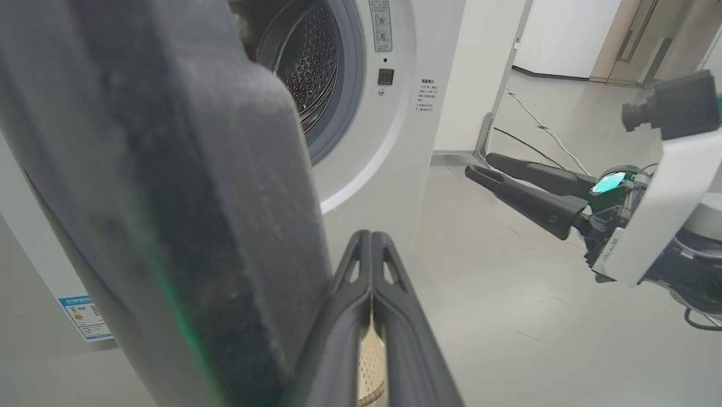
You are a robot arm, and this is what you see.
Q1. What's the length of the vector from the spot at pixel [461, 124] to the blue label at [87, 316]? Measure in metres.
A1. around 1.121 m

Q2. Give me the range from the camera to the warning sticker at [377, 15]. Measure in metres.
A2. around 0.379 m

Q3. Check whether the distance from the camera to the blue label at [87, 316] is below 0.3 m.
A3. no

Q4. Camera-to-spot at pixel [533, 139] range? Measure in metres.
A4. around 1.605 m

